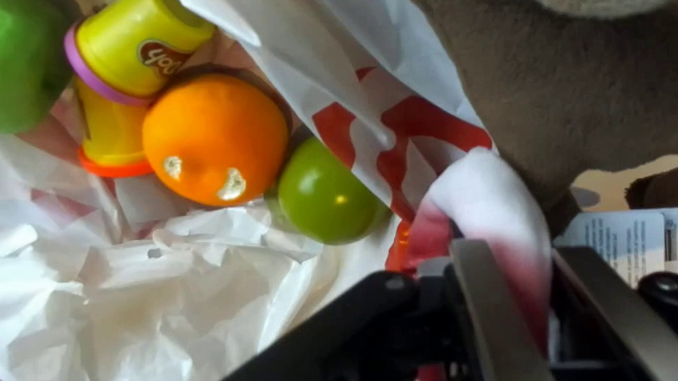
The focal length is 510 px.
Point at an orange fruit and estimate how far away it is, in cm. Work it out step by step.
Location: (215, 126)
Edge pixels: (190, 199), (238, 78)
Apparent size = sqrt((238 - 190)^2 + (199 - 78)^2) = 130 px
Physical size ≈ 7.0 cm
Depth = focal length * physical size / apparent size = 510 * 7.0 / 130 = 27.5 cm
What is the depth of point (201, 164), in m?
0.259
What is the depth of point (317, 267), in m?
0.337
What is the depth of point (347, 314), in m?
0.104
